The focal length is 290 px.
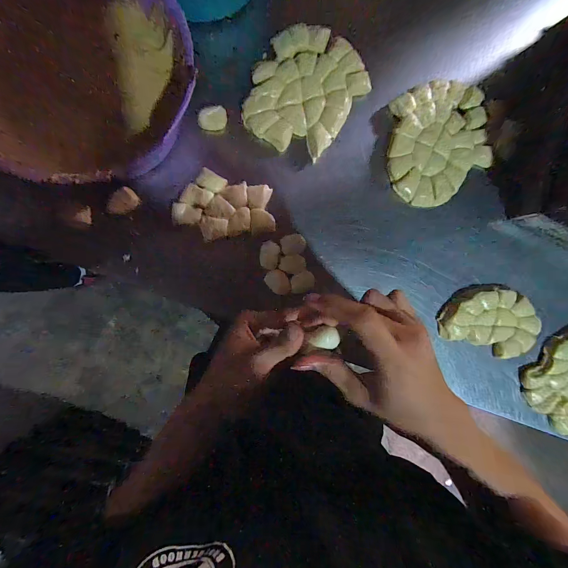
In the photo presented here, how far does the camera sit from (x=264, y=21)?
0.45 meters

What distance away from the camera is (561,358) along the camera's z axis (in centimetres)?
52.9

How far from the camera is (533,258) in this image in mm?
519

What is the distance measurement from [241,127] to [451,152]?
35.5 centimetres

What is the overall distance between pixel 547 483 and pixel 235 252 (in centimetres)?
91.3

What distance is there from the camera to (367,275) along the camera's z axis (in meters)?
0.49

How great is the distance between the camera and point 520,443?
2.467 ft

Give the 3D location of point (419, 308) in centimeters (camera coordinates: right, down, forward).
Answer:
(23.8, 4.3, 50.3)

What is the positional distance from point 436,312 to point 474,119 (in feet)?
1.09

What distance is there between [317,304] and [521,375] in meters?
0.55

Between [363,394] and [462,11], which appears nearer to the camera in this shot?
[363,394]

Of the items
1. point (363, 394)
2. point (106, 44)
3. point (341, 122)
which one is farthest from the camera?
point (341, 122)

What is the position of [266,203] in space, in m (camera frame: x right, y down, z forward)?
(-0.028, -0.130, 0.460)

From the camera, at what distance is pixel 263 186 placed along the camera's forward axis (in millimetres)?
455

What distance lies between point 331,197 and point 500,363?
433 millimetres

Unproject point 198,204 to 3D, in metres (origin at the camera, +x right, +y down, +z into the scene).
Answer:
(-0.133, -0.123, 0.444)

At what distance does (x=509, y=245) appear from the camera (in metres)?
0.52

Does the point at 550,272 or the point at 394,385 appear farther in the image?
the point at 550,272

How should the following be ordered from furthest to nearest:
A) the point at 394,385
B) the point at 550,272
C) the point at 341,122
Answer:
the point at 550,272 → the point at 341,122 → the point at 394,385

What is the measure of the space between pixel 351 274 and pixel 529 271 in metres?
0.34

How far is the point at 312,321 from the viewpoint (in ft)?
0.82

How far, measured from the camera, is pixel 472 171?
49.8 centimetres

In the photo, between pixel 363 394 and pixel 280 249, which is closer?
pixel 363 394
